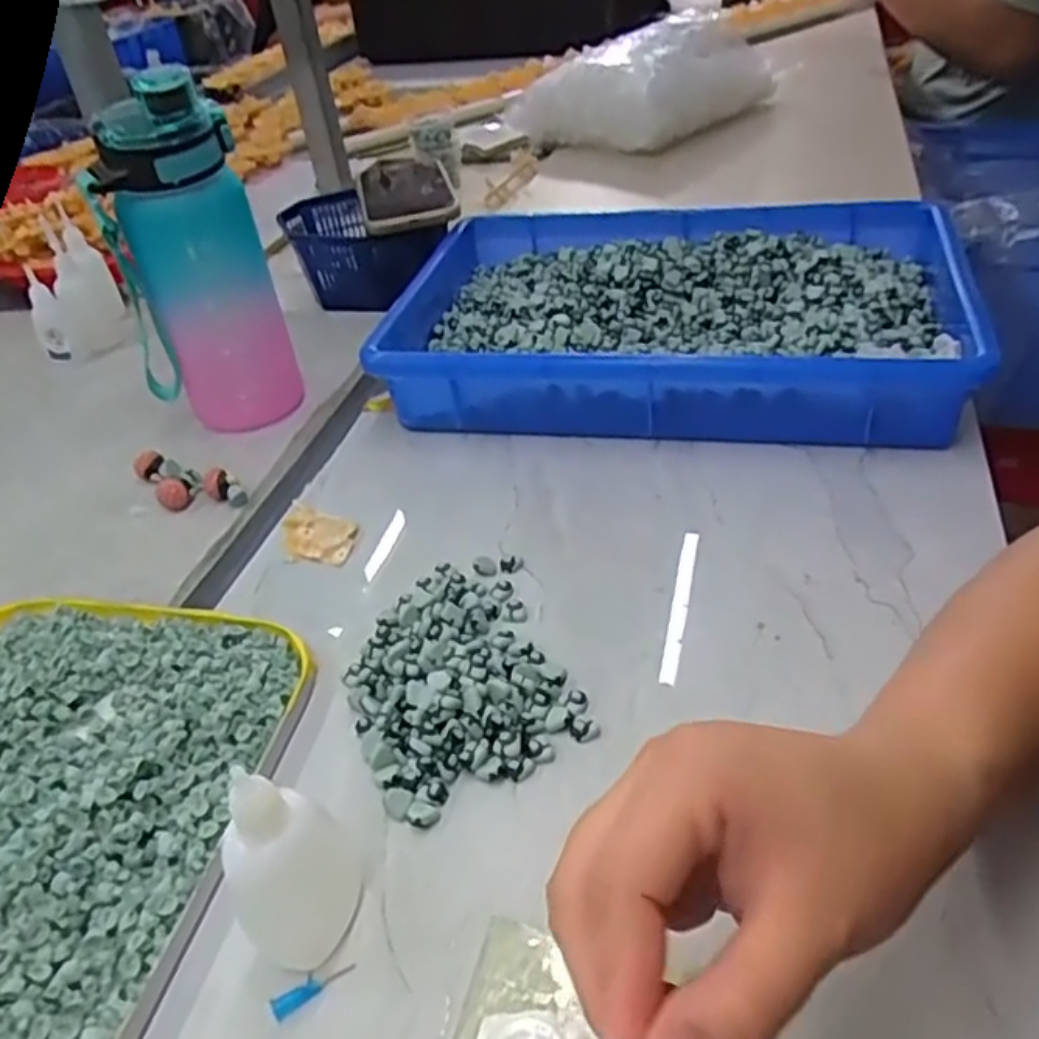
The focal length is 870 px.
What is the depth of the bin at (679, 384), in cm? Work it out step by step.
Opposite edges: (364, 340), (997, 340)
Physical size ~ 43.9 cm
Size in pixels = 997 - 364 = 633 px
Distance = focal length * physical size / size in pixels = 870 * 43.9 / 633 = 60.3 cm
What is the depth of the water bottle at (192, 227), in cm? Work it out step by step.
Opposite edges: (132, 74), (236, 432)
Physical size ~ 24.1 cm
Size in pixels = sqrt((236 - 132)**2 + (432 - 74)**2) = 373 px
Distance = focal length * physical size / size in pixels = 870 * 24.1 / 373 = 56.2 cm
